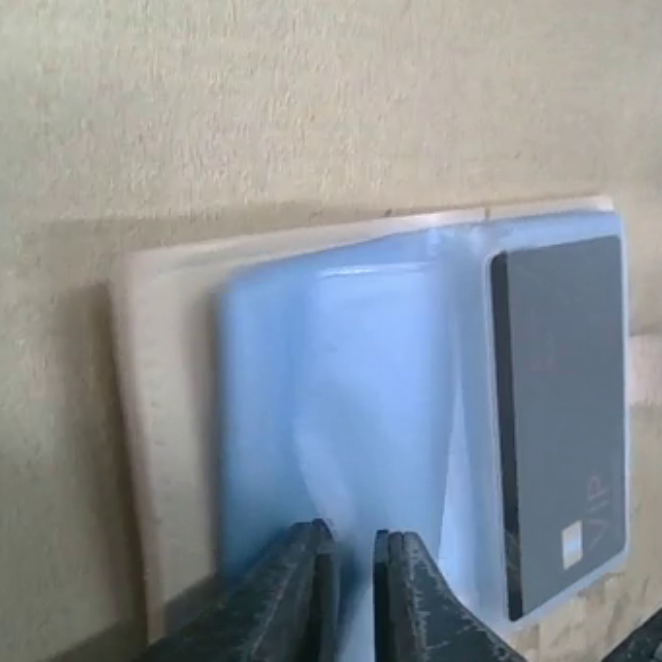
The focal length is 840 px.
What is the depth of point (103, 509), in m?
0.13
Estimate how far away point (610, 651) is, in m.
0.27
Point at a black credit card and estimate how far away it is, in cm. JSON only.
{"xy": [558, 284], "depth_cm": 19.0}
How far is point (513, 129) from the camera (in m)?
0.20
